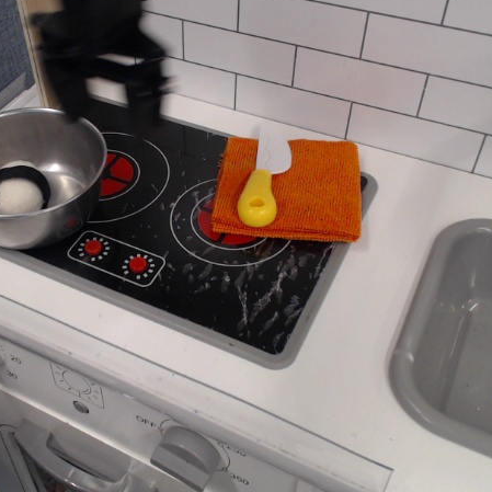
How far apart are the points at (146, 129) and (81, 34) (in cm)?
6.8
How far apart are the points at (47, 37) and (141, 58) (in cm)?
8.0
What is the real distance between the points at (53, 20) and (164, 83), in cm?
8.7
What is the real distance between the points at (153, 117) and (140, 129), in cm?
1.8
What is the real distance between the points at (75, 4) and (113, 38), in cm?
3.0
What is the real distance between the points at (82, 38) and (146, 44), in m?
0.038
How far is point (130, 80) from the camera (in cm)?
39.0
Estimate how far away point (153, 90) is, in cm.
39.6
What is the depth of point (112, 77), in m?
0.410
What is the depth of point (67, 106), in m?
0.446
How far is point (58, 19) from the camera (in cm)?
41.6
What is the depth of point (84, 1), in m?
0.369
